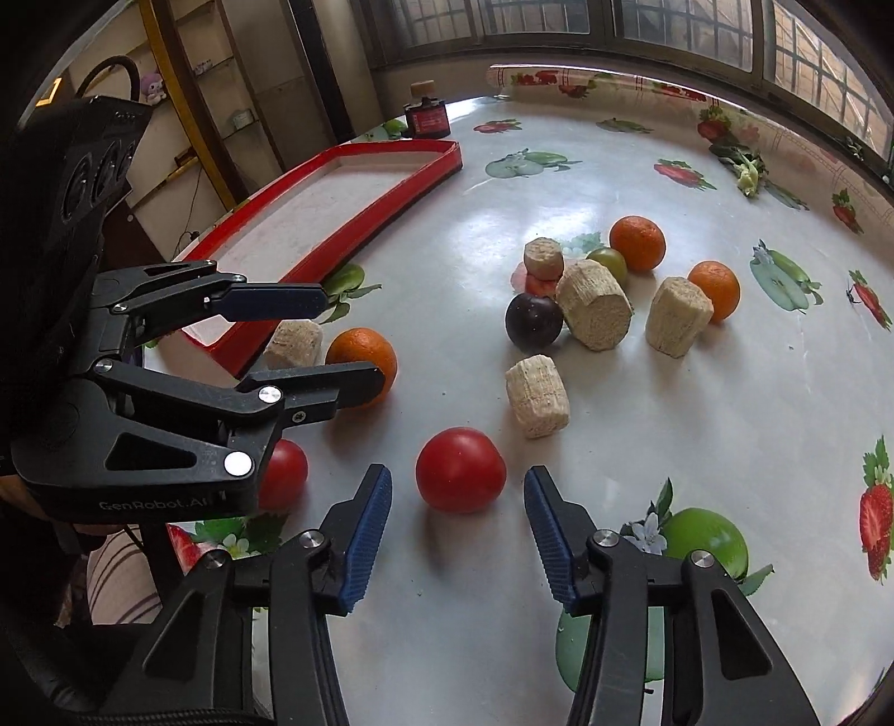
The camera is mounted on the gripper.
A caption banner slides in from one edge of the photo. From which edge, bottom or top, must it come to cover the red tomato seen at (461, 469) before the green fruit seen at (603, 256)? bottom
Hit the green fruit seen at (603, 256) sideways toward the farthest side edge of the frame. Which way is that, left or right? left
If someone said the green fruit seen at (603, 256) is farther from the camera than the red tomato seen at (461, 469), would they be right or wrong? right
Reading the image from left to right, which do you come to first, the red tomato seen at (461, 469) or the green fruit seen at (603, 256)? the red tomato
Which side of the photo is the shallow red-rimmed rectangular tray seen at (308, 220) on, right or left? left
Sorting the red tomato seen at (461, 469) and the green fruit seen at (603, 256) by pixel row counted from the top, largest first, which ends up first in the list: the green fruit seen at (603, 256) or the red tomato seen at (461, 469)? the red tomato
